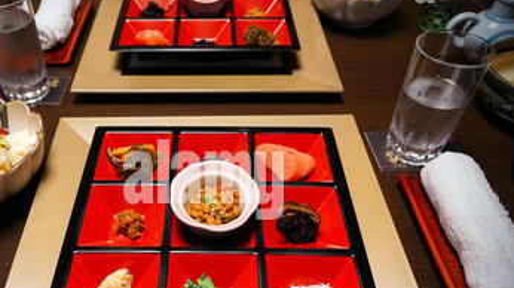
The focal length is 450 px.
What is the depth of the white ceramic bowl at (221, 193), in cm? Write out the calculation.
Edge pixels: (169, 197), (260, 197)
Real size: about 9.2 cm
Size in pixels = 260 - 169 = 91 px
Depth = focal length * real size / size in pixels = 450 * 9.2 / 91 = 45.5 cm
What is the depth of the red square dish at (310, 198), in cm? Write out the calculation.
Edge pixels: (261, 222), (345, 222)
Real size: about 8.6 cm
Size in pixels = 345 - 261 = 84 px
Depth = focal length * real size / size in pixels = 450 * 8.6 / 84 = 46.1 cm
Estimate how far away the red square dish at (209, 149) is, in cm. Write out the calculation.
Edge pixels: (177, 150), (248, 151)
Real size: about 8.2 cm
Size in pixels = sqrt((248 - 177)^2 + (151 - 150)^2) = 71 px
Depth = focal length * real size / size in pixels = 450 * 8.2 / 71 = 52.0 cm
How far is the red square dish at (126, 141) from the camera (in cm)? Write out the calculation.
Edge pixels: (98, 156), (169, 156)
Real size: about 8.2 cm
Size in pixels = 169 - 98 = 71 px
Depth = focal length * real size / size in pixels = 450 * 8.2 / 71 = 52.0 cm
